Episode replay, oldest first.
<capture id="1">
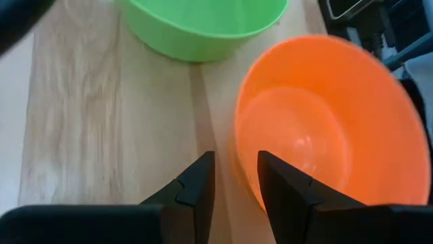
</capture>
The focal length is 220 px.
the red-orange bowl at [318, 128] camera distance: 0.164 m
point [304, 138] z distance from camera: 0.160 m
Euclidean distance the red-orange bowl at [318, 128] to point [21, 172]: 0.183 m
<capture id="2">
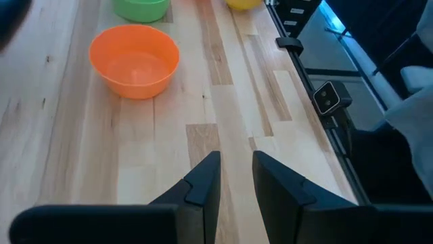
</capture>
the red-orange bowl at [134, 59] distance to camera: 0.349 m
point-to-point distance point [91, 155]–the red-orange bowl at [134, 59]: 0.167 m
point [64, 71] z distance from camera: 0.313 m
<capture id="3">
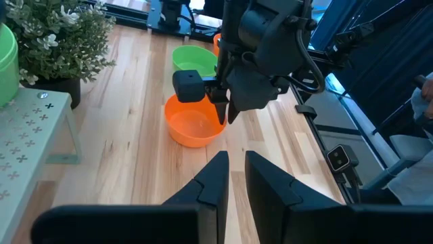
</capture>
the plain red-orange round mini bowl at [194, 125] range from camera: 0.444 m
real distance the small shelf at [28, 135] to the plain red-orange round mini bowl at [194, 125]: 0.274 m
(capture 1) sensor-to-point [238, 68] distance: 0.166 m
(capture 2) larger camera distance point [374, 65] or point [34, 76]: Point [374, 65]
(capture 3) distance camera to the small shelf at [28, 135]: 0.202 m
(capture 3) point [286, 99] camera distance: 0.603 m
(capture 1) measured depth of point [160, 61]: 0.147 m
